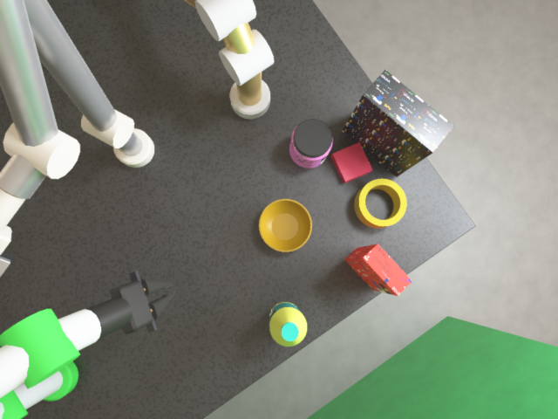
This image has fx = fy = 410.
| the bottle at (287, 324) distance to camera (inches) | 27.7 |
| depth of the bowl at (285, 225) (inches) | 35.7 |
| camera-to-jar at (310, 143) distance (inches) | 33.0 |
